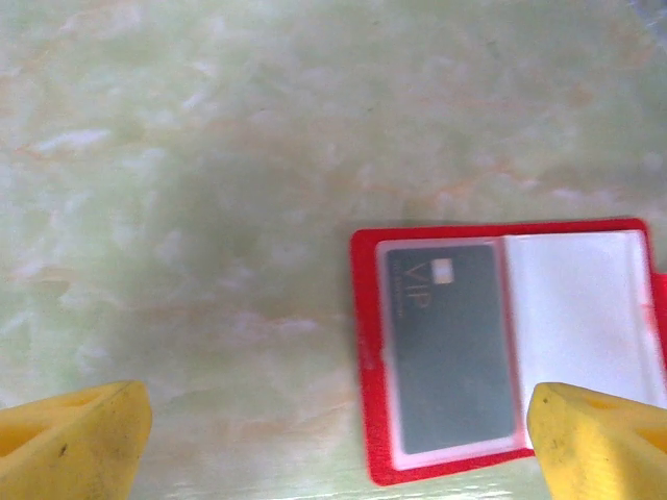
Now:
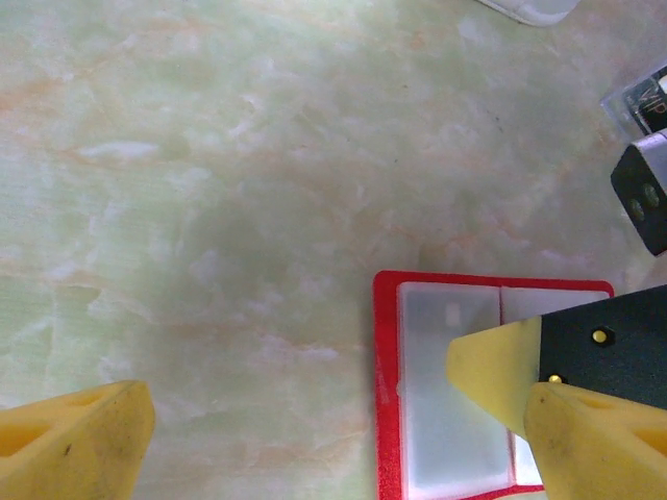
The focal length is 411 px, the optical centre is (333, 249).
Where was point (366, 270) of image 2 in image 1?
[343, 233]
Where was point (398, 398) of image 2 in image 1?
[383, 364]
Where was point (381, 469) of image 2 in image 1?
[370, 437]
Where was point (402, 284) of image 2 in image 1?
[380, 244]
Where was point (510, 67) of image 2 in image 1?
out of view
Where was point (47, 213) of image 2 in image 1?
[10, 212]
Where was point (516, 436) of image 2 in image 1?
[524, 398]
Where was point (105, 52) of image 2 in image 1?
[46, 40]
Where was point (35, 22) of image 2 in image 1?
out of view
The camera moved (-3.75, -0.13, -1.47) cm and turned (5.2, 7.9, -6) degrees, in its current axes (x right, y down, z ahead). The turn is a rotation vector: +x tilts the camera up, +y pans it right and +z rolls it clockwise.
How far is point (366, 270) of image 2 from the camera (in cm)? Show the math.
Match in image 1: (343, 233)
Lens distortion: small
With the camera's turn undone = (343, 233) rotated by (-5.2, -7.9, 6) degrees = (286, 268)
Parallax in x = 286 - 366 = -80 px
Pixels from centre = 286 - 333 = -47 px
Depth = (focal length * move right - pixels from centre * move ahead) / parallax = (411 * (-3.75) - (-47) * (-1.47)) / (-80) = (-1541.25 - 69.09) / (-80) = -1610.34 / (-80) = 20.1 cm
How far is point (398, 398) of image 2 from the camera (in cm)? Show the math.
Match in image 1: (383, 364)
Lens distortion: small
With the camera's turn undone = (383, 364) rotated by (-5.2, -7.9, 6) degrees = (312, 406)
Parallax in x = 312 - 398 = -86 px
Pixels from centre = 312 - 333 = -21 px
Depth = (focal length * move right - pixels from centre * move ahead) / parallax = (411 * (-3.75) - (-21) * (-1.47)) / (-86) = (-1541.25 - 30.87) / (-86) = -1572.12 / (-86) = 18.3 cm
